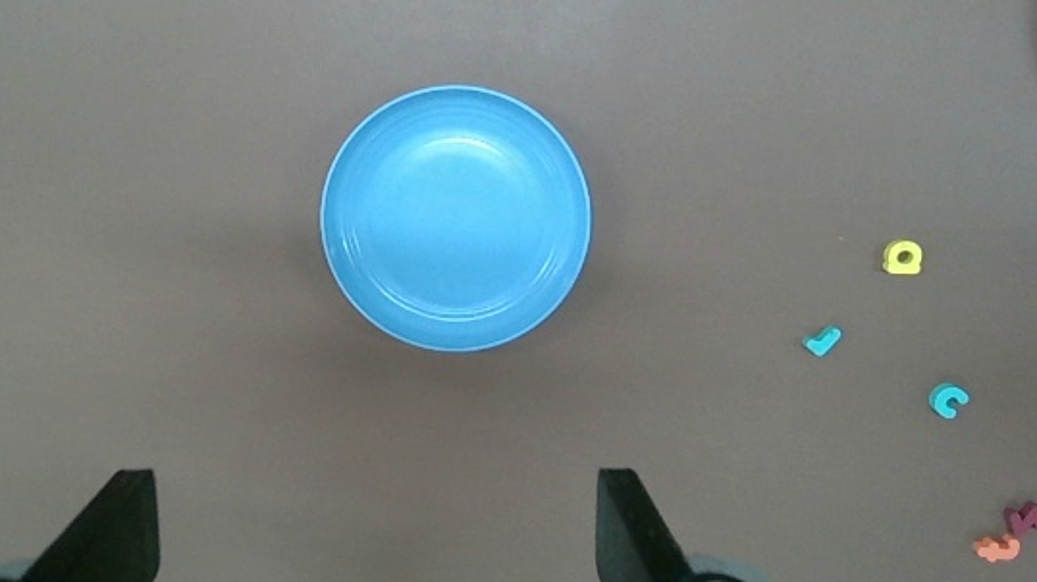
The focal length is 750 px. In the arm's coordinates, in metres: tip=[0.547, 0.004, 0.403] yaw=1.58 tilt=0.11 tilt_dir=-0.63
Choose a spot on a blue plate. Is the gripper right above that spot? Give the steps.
Blue plate: pixel (455, 203)
Going straight down, the gripper lands at: (446, 192)
Error right in the image ≈ 0.007 m
Error up in the image ≈ -0.009 m
Image right, in the arm's axes = (cos(yaw), sin(yaw)) = (cos(1.58), sin(1.58)) = (-0.009, 1.000)
Image up, in the arm's axes = (-sin(yaw), cos(yaw)) = (-1.000, -0.009)
Move = error right * image right + error up * image up = 0.007 * (-0.009, 1.000) + (-0.009) * (-1.000, -0.009) = (0.009, 0.007) m
New position = tip + move = (0.547, 0.004) + (0.009, 0.007) = (0.556, 0.011) m
Distance to move = sqrt(0.009^2 + 0.007^2) = 0.011 m
Lined up (within 0.02 m)? 0.011 < 0.02, so yes
